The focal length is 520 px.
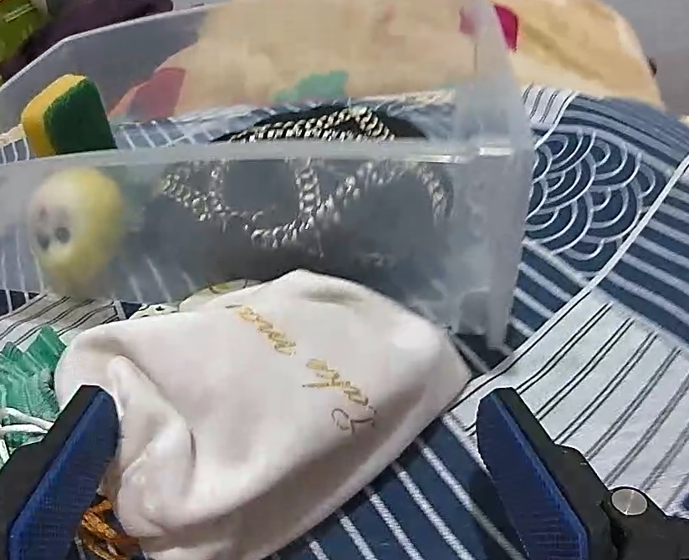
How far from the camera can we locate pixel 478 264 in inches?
5.59

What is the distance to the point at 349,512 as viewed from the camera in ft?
0.43

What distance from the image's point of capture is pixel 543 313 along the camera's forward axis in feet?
0.56

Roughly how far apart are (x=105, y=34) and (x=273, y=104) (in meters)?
0.11

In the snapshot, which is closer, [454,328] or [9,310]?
[454,328]

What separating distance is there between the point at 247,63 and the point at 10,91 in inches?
5.49

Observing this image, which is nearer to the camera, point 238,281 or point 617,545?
point 617,545

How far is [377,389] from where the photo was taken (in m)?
0.13

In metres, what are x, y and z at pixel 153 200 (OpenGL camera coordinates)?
(-0.057, 0.024, -0.147)

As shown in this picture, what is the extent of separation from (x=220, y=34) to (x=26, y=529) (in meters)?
0.27

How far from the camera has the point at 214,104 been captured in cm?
30.4

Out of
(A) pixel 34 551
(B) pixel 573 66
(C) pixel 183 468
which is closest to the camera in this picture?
(A) pixel 34 551

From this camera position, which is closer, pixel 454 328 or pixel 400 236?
pixel 400 236

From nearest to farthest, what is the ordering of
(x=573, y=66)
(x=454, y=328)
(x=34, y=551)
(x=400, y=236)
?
(x=34, y=551) < (x=400, y=236) < (x=454, y=328) < (x=573, y=66)

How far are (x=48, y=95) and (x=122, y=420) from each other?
0.591 ft

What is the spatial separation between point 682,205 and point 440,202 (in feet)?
0.42

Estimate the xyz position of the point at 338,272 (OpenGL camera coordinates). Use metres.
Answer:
(-0.002, 0.002, -0.158)

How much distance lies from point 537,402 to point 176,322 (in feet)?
0.35

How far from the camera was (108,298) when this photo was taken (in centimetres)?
19.6

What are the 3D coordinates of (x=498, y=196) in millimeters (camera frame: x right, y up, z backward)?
(38, 20, -122)

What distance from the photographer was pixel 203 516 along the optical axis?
102mm

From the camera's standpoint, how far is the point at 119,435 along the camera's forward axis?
4.23 inches

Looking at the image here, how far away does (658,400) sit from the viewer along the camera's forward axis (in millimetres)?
137
